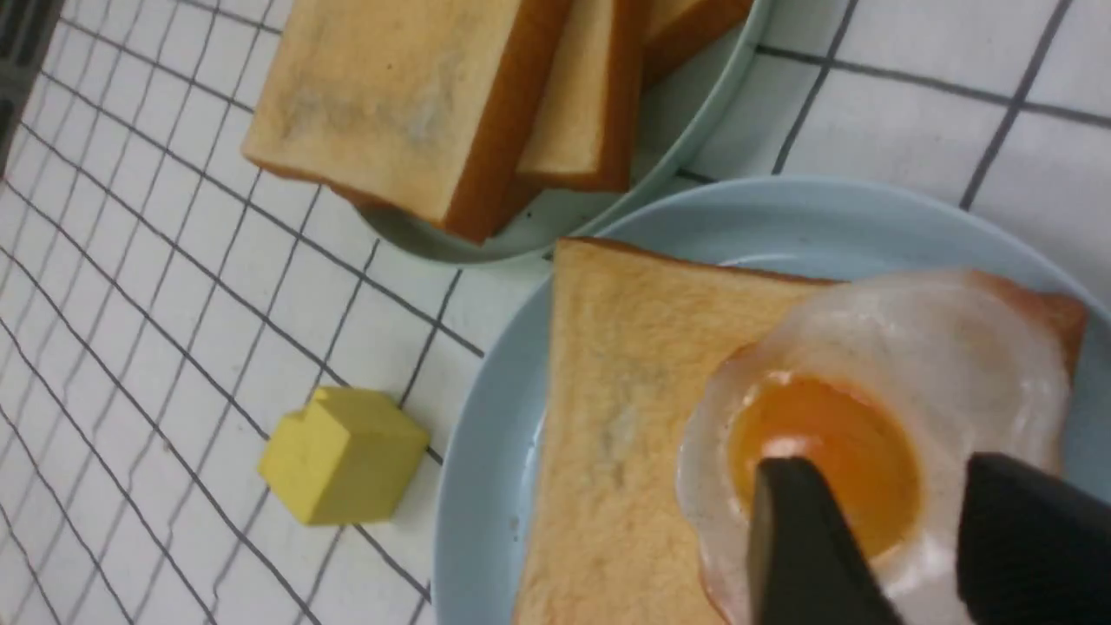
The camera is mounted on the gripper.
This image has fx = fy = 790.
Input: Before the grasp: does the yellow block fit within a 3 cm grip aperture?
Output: nope
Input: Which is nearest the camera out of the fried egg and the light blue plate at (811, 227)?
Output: the fried egg
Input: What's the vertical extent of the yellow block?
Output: 3.5 cm
